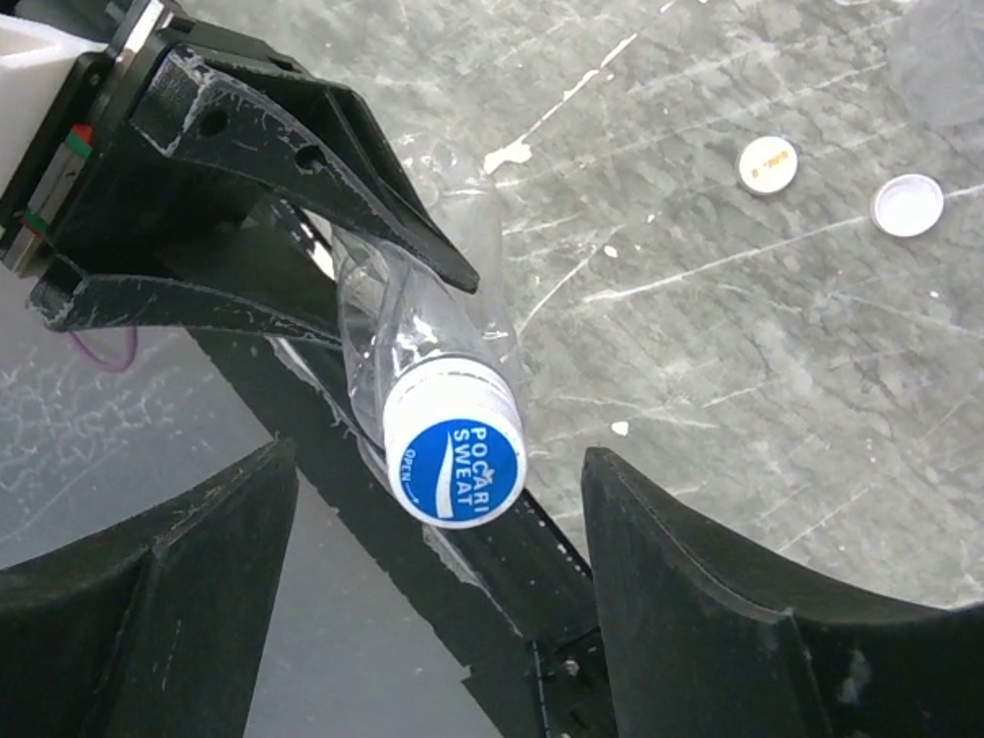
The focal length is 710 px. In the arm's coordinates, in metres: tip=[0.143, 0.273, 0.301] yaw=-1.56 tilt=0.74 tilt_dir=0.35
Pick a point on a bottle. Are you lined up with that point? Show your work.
Bottle: pixel (432, 357)
Going straight down, the gripper lands at: (435, 458)
Offset right in the image ≈ -0.006 m
Offset up in the image ≈ 0.019 m
Image right, in the arm's axes = (cos(yaw), sin(yaw)) = (cos(-1.56), sin(-1.56)) = (0.011, -1.000)
Image up, in the arm's axes = (-sin(yaw), cos(yaw)) = (1.000, 0.011)
Move = offset right × image right + offset up × image up = -0.006 × (0.011, -1.000) + 0.019 × (1.000, 0.011) = (0.019, 0.006) m
Target = tip + move = (0.143, 0.273) + (0.019, 0.006) = (0.162, 0.279) m
Distance to move = √(0.019² + 0.006²) = 0.01992 m
Lined up (within 0.02 m)? 0.01992 < 0.02, so yes
